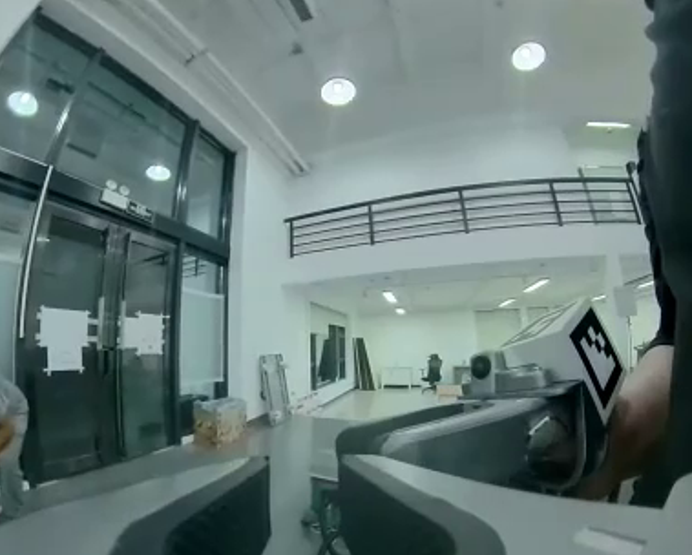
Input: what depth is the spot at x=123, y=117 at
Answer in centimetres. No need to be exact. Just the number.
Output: 239
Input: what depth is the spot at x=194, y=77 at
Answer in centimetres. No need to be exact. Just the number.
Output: 300
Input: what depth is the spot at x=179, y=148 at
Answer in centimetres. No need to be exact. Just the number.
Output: 324
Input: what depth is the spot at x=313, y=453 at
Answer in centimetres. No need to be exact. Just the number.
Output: 256
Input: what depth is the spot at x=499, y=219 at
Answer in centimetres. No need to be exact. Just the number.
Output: 411
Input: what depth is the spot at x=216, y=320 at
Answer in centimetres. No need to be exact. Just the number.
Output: 350
